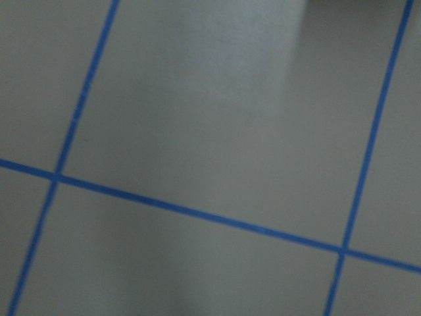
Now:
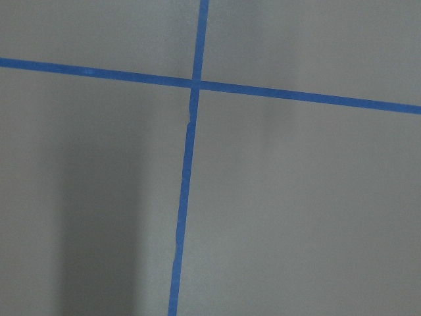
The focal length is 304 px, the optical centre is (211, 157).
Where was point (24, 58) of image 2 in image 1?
[211, 212]
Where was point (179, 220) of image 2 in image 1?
out of view
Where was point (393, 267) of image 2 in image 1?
out of view
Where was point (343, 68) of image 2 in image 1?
out of view
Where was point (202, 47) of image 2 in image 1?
[352, 221]
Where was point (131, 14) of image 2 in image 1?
[300, 187]
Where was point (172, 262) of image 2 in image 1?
out of view
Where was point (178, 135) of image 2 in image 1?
[323, 291]
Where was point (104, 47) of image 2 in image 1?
[275, 211]
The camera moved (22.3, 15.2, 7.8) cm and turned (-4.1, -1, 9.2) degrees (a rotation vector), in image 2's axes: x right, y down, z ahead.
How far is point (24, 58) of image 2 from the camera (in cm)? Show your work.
Match in image 1: (211, 212)
Lens distortion: small
With the camera's turn undone = (211, 212) rotated by (4.1, 1, -9.2) degrees = (223, 189)
Shift in x = 223 − 24 = 199 px
Pixels from centre = 223 − 211 = 12 px
Depth = (focal length × move right − pixels from centre × move ahead) ÷ shift = (304 × 22.3 − 12 × 7.8) ÷ 199 = (6779.2 − 93.6) ÷ 199 = 6685.6 ÷ 199 = 33.6 cm
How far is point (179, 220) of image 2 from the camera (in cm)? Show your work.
Match in image 1: out of view, so can't triangulate
Depth by eye ≈ 34.9 cm
